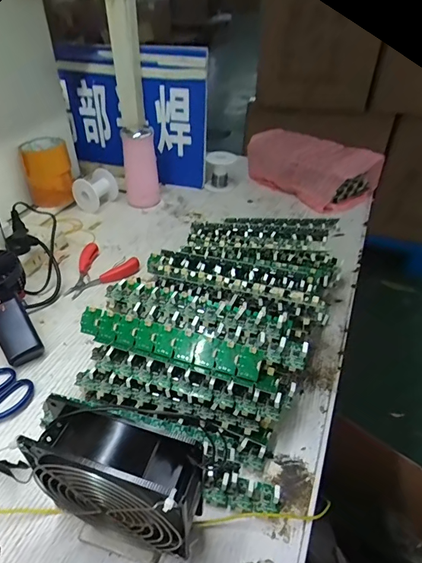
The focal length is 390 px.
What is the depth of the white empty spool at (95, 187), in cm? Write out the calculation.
Edges: (75, 201), (116, 179)
Actual span across the view ≈ 9.3 cm
Apparent span = √((116 − 75)² + (201 − 179)²) = 47 px
Depth = focal length × actual span / apparent span = 390 × 9.3 / 47 = 77.2 cm
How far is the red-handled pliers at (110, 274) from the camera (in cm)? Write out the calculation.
Edges: (96, 243), (74, 299)
Actual span across the view ≈ 9.5 cm
Apparent span = √((96 − 74)² + (299 − 243)²) = 60 px
Depth = focal length × actual span / apparent span = 390 × 9.5 / 60 = 61.8 cm
